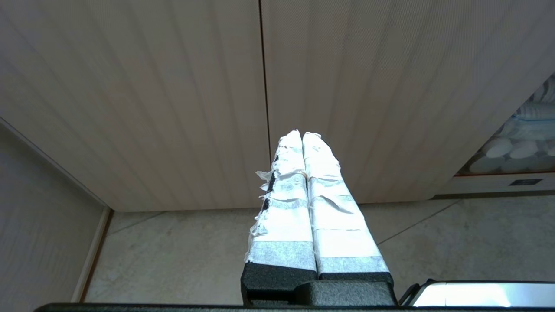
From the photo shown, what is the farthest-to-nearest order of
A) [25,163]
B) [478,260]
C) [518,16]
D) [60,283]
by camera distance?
[478,260] → [60,283] → [25,163] → [518,16]

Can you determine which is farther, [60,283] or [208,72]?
[60,283]

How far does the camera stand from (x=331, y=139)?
1.708 feet

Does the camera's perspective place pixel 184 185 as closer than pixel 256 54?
No

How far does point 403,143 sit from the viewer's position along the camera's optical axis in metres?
0.540

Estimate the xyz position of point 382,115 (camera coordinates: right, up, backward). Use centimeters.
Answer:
(17.3, 7.6, -47.1)

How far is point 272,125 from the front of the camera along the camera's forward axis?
482mm

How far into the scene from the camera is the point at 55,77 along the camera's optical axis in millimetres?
385

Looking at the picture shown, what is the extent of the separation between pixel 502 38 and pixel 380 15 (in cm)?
17.3

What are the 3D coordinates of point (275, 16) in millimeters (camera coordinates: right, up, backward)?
(-3, 166, -322)

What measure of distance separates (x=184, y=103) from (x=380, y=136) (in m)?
0.346

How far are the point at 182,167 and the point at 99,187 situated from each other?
22.6cm

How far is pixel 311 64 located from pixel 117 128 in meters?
0.338

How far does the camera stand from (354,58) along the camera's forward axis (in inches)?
14.72

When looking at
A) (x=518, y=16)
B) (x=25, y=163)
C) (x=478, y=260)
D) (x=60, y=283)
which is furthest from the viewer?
(x=478, y=260)

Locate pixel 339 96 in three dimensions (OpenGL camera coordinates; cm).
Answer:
(9.3, 9.8, -43.0)

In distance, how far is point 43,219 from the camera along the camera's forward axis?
1.923 feet

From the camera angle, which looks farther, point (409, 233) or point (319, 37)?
point (409, 233)

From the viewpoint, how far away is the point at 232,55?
1.190 ft

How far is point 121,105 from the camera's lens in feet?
1.410

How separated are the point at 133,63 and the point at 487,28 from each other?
0.450 meters

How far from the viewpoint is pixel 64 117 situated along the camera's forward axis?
17.71 inches

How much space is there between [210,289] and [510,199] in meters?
0.877
